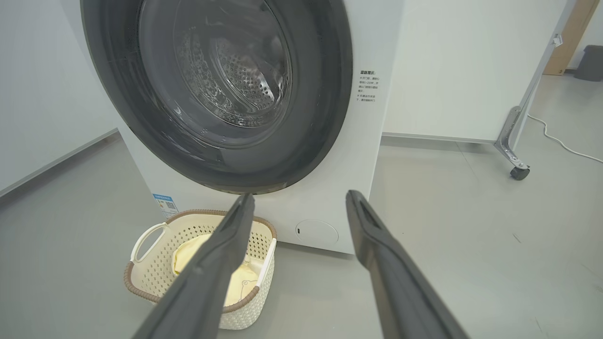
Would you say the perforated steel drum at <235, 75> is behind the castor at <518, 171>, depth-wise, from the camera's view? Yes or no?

No.

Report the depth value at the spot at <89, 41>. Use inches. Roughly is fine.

16 inches.

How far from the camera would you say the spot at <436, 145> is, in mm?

1106 millimetres.

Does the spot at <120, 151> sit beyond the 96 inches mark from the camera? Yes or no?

No.

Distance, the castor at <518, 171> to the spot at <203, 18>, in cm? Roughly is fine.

113 centimetres.

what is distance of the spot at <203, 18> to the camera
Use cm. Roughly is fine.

40 centimetres.

